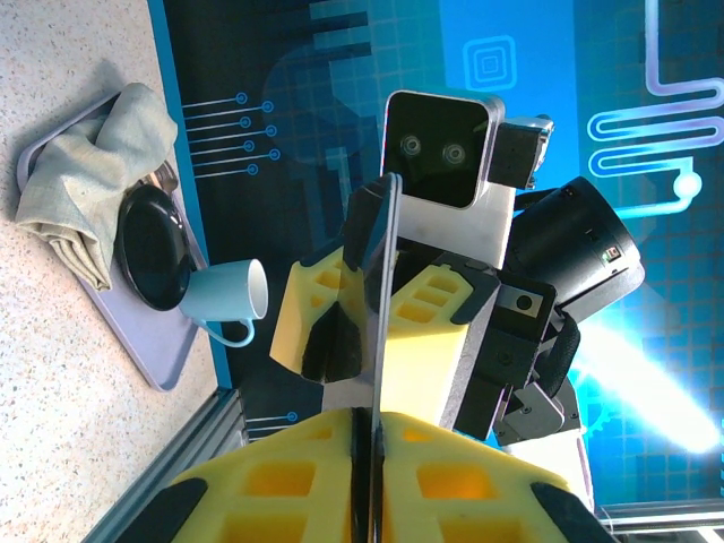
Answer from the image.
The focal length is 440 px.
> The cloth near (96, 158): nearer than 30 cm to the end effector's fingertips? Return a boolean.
False
